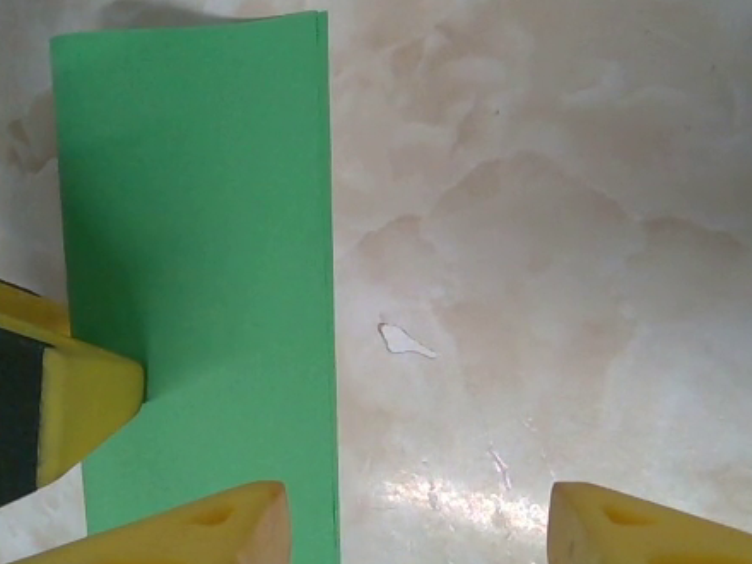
1. I need to line up with the green sheet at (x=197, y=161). How far sideways?
6.3 cm to the left.
2. How far ahead, along the approach direction, is the green sheet from the gripper fingers?
11.8 cm.
